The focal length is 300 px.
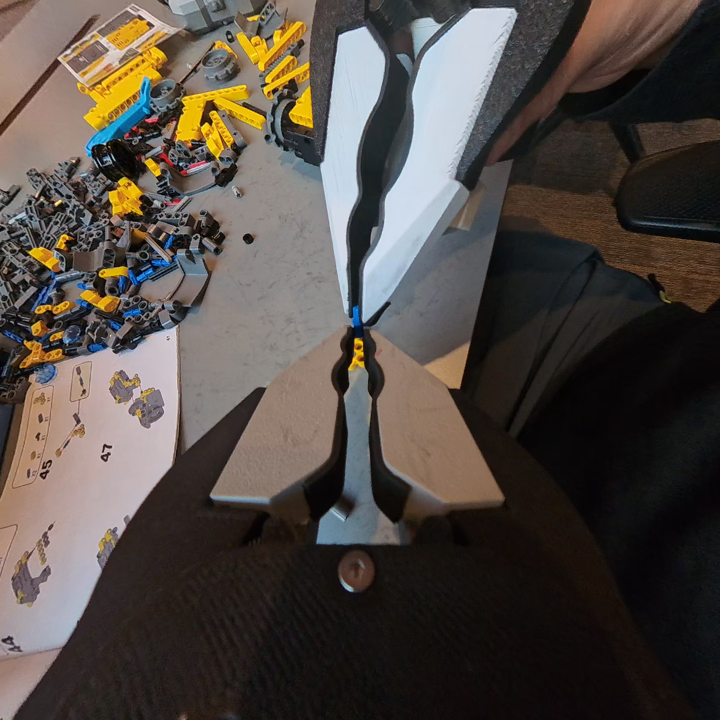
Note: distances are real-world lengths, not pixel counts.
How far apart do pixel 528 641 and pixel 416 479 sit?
0.101ft

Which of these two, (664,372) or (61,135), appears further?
(61,135)

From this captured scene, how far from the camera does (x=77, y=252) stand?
0.251 m

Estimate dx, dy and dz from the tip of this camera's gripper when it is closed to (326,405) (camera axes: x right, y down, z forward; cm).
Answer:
(-1.0, 2.8, -6.4)

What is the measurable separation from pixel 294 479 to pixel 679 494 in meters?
0.159

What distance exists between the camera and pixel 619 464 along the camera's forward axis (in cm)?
14.9

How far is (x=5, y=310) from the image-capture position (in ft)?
0.850

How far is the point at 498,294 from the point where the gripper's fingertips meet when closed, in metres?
0.171

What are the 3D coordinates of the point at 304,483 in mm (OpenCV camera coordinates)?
(-12, 28, 67)

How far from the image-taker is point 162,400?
0.208m

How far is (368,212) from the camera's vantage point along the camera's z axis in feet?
0.411

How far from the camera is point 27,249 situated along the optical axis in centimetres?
27.8

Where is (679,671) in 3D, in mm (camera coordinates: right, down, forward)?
(112, 109, 106)

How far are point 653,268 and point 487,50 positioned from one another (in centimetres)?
111.3

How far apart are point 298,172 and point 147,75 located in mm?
233

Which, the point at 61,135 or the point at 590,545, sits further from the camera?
the point at 61,135

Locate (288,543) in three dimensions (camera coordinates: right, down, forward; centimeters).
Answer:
(-1.3, 3.3, 5.5)

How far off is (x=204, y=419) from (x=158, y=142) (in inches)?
11.71

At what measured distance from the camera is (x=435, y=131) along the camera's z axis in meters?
0.097

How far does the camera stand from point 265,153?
272 mm

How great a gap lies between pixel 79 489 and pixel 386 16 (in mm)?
285

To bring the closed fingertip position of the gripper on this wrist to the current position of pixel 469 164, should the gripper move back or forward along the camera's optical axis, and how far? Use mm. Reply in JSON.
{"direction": "back", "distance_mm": 59}

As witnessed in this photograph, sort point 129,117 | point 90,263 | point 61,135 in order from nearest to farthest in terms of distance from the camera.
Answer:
point 90,263 < point 129,117 < point 61,135

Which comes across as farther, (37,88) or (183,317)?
(37,88)

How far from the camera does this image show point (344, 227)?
124 millimetres

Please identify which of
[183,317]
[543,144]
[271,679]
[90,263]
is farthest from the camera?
[543,144]

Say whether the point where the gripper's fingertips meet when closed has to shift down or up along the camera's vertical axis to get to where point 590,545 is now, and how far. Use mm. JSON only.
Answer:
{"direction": "down", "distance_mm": 50}
